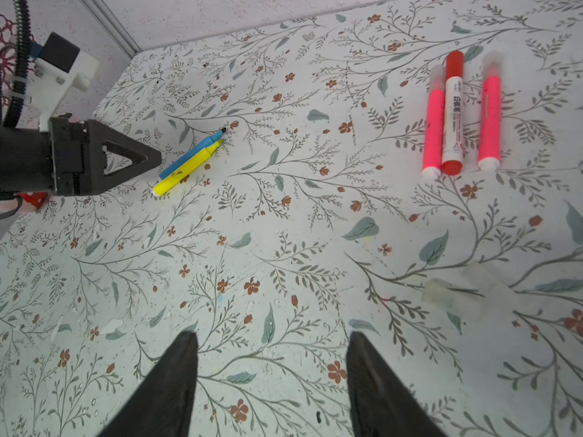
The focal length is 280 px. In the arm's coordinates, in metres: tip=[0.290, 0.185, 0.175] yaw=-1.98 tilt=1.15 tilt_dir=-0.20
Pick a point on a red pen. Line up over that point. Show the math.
Red pen: pixel (453, 116)
Where the gripper would land: (358, 380)
Gap right in the image ≈ 0.131 m
Gap up in the image ≈ 0.193 m
Image right, in the arm's axes = (cos(yaw), sin(yaw)) = (cos(-1.98), sin(-1.98)) = (-0.398, -0.917)
Image up, in the arm's axes = (-sin(yaw), cos(yaw)) = (0.917, -0.398)
Move = gap right · image right + gap up · image up = 0.131 · (-0.398, -0.917) + 0.193 · (0.917, -0.398) = (0.125, -0.197) m
New position = tip + move = (0.290, 0.185) + (0.125, -0.197) = (0.415, -0.012) m
Distance to move = √(0.125² + (-0.197)²) = 0.233 m
Already lined up (within 0.02 m)? 0.233 ≥ 0.02, so no
